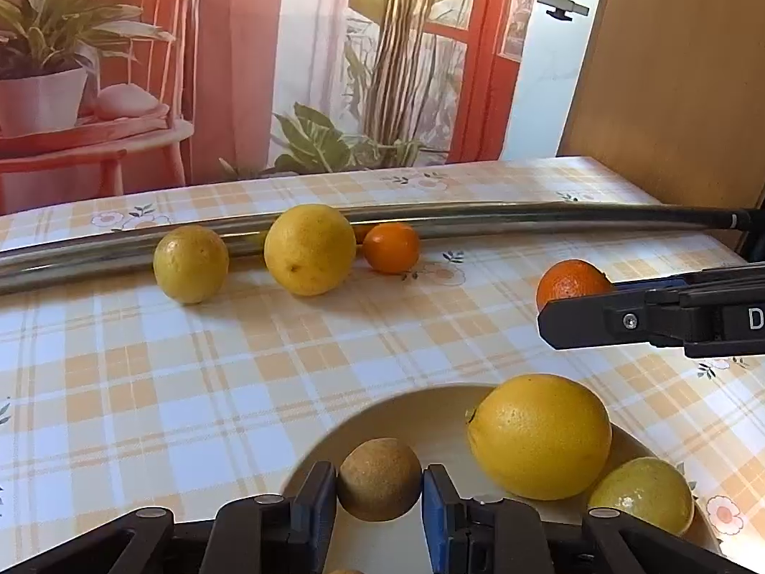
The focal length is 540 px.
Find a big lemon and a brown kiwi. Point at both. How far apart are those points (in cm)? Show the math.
Big lemon: at (538, 434), depth ≈ 20.8 cm
Brown kiwi: at (379, 476), depth ≈ 14.3 cm
Gap across the image ≈ 6.5 cm
Depth gap = 20.8 − 14.3 = 6.5 cm
Straight-line distance = √(gap across the image² + depth gap²) = √(6.5² + 6.5²) = 9.2 cm
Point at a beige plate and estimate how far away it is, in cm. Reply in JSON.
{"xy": [427, 418], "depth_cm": 24.5}
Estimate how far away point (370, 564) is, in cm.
20.1
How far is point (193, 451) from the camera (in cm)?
23.6
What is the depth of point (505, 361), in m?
0.316
